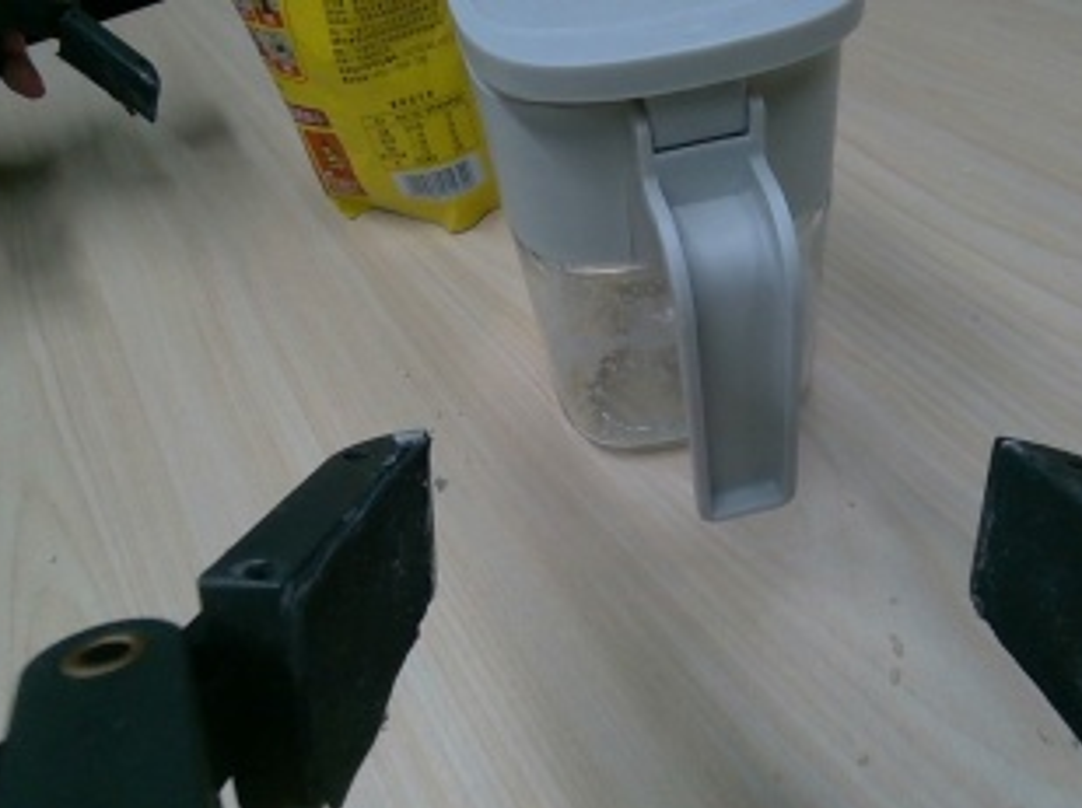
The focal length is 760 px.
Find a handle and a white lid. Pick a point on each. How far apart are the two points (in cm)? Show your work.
Handle: at (719, 232), depth ≈ 13.3 cm
White lid: at (555, 50), depth ≈ 12.7 cm
Offset in the image plane ≈ 4.0 cm
Depth offset = 13.3 - 12.7 = 0.6 cm
Total distance = √(offset in the image plane² + depth offset²) = √(4.0² + 0.6²) = 4.0 cm
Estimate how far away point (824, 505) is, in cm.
19.5
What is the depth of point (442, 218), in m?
0.279
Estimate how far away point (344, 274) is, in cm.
27.3
